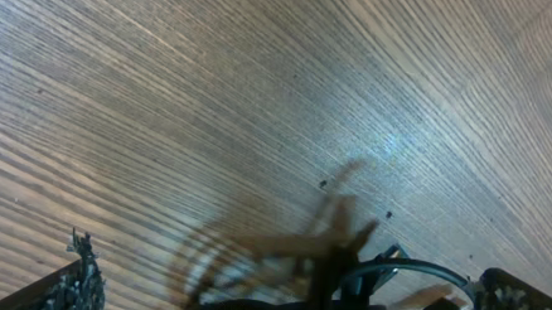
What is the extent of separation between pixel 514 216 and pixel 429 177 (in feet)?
0.329

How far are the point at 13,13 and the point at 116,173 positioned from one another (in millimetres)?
73

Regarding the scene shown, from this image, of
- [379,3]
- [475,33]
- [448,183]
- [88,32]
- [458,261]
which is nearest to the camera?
[88,32]

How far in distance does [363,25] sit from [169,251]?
0.479 feet

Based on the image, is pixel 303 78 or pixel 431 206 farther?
pixel 431 206

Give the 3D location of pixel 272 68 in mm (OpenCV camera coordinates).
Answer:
(-1, -37, 174)

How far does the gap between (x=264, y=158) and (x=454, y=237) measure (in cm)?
16.3

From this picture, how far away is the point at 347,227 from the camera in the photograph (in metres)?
0.242

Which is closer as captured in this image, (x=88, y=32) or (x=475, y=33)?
(x=88, y=32)

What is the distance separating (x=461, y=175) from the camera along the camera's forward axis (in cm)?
24.6

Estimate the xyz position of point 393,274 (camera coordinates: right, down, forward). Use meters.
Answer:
(0.080, 0.080, 0.274)

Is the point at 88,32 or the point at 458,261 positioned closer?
the point at 88,32

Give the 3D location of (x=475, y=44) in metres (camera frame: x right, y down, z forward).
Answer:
(0.099, -0.055, 0.195)

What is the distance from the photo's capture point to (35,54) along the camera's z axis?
147mm

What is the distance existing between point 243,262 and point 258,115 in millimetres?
94

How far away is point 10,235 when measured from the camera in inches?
7.25

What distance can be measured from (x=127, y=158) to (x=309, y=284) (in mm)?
144

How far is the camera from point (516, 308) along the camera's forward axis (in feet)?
0.259

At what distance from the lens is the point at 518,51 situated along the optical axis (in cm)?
20.4

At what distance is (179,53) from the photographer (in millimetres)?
159

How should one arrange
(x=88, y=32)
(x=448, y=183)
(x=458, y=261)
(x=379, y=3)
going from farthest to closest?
1. (x=458, y=261)
2. (x=448, y=183)
3. (x=379, y=3)
4. (x=88, y=32)

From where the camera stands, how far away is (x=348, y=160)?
0.214 m

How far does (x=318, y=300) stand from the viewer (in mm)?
242
